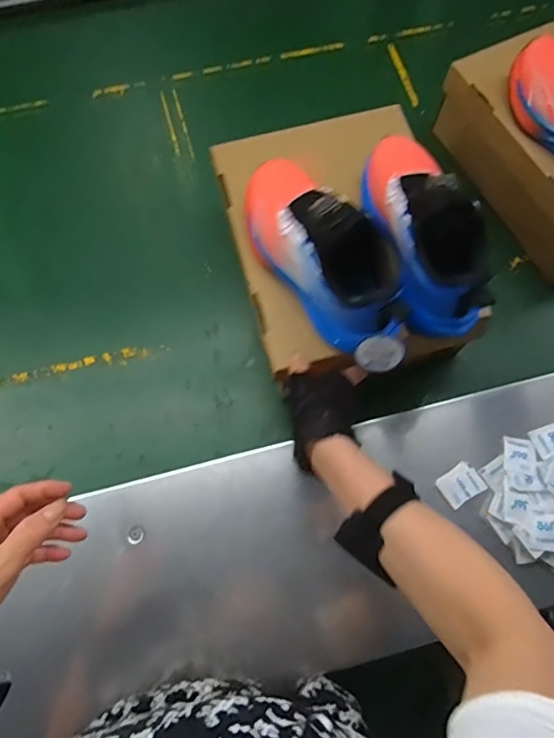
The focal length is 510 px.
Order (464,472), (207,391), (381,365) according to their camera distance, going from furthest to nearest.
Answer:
1. (207,391)
2. (464,472)
3. (381,365)

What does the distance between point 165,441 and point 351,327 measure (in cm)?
28.1

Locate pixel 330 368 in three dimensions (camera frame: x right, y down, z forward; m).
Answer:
(0.055, 0.000, 0.528)

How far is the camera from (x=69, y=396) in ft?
2.08

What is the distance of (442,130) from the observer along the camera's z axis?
0.75 m

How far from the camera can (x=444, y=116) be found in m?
0.73

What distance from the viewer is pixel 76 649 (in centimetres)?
50.8

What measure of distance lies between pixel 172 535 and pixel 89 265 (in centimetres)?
43.3

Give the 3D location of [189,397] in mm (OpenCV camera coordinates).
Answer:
(-110, 35, 637)

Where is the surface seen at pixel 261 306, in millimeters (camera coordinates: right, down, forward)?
(-17, -67, 547)

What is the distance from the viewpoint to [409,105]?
30.92 inches

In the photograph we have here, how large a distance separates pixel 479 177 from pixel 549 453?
1.359 feet

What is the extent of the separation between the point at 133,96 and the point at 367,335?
0.59 m

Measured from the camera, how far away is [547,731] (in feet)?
0.75

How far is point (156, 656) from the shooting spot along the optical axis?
20.27 inches

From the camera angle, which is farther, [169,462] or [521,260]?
[521,260]

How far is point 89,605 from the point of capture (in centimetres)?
52.1

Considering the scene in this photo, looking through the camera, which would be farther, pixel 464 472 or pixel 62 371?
pixel 62 371

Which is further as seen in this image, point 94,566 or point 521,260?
point 521,260

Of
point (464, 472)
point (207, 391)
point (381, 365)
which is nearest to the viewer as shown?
point (381, 365)

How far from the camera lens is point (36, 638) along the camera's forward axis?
50.1cm

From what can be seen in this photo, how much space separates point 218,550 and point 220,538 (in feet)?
0.04

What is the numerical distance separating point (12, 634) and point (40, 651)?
0.03 m
